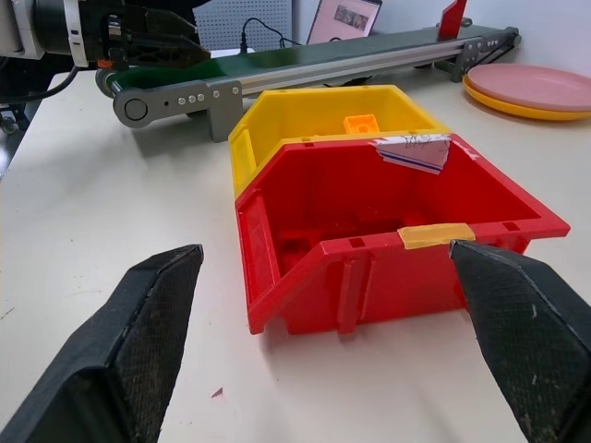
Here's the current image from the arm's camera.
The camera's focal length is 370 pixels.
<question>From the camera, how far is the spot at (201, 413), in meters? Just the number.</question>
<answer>0.185</answer>
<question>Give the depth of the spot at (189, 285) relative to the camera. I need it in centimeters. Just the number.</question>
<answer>9.2</answer>
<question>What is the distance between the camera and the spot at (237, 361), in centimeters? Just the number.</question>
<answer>20.8</answer>
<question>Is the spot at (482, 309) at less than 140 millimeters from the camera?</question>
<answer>yes</answer>
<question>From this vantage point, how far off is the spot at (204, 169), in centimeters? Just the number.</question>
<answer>37.4</answer>
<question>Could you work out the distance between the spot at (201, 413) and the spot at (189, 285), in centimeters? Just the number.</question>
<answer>12.6</answer>
